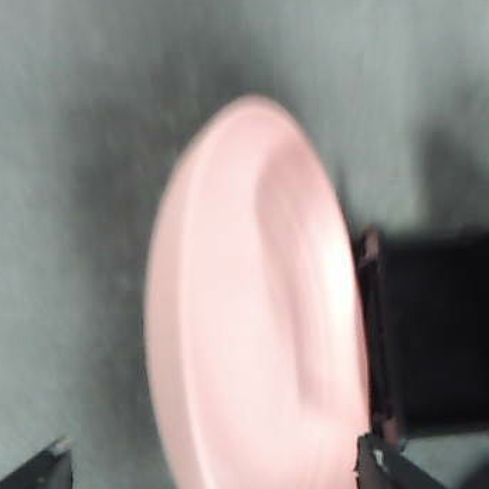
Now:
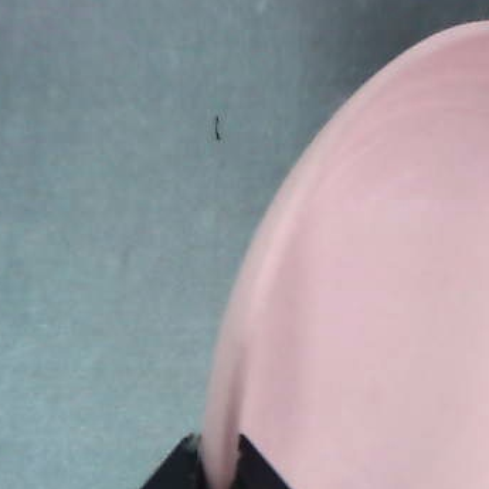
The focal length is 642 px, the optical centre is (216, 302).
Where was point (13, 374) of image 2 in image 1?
out of view
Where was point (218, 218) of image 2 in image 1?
out of view
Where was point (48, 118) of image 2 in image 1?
out of view
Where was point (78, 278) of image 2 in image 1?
out of view
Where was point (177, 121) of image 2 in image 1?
out of view
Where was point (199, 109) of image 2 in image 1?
out of view
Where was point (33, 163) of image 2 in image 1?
out of view
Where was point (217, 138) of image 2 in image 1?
out of view
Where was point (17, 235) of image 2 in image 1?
out of view
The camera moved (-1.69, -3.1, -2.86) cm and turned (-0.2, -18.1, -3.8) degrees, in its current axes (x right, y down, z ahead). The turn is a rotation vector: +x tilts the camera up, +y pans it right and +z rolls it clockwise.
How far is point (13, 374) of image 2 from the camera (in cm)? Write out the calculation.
Match in image 1: out of view, so can't triangulate
Depth by eye ≈ 43.2 cm
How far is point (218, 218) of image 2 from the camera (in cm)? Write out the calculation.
Match in image 1: out of view, so can't triangulate
Depth by eye ≈ 41.6 cm
